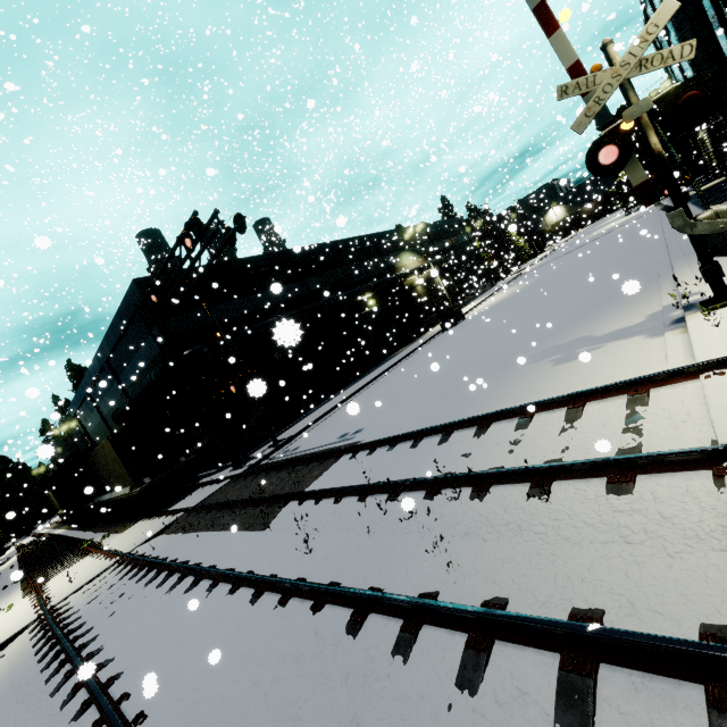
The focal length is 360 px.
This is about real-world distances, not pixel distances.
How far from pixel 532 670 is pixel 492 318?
22164 mm

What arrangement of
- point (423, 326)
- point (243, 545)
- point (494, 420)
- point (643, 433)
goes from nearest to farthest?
point (643, 433), point (494, 420), point (243, 545), point (423, 326)

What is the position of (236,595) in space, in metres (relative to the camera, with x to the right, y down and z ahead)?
(-2.05, 3.76, 5.89)

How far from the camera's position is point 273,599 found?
17.3 ft

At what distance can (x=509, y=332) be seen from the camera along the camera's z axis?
16.0 metres

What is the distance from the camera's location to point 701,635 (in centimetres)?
223

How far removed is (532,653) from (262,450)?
17017 mm

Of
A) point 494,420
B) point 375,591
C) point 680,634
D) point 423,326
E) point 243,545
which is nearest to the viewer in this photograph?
point 680,634

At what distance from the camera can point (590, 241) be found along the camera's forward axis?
4281 centimetres

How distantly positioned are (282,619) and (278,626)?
0.10m

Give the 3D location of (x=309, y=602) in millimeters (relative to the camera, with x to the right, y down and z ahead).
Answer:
(-699, 3099, 4711)

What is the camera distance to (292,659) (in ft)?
12.9

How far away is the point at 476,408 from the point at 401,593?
5735 millimetres

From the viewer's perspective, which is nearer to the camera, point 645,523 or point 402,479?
point 645,523

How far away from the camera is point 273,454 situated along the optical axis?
16.8 meters

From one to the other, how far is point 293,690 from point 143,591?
6876mm

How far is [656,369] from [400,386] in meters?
11.5

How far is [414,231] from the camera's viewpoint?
37.1 m

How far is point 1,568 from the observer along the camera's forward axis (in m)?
32.1

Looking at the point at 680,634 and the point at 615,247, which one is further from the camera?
the point at 615,247

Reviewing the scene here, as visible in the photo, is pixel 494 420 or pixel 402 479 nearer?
pixel 402 479

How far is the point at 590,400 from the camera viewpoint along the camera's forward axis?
5.85 m

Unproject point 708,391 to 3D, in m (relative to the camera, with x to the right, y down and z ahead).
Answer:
(4.22, 0.34, 4.45)
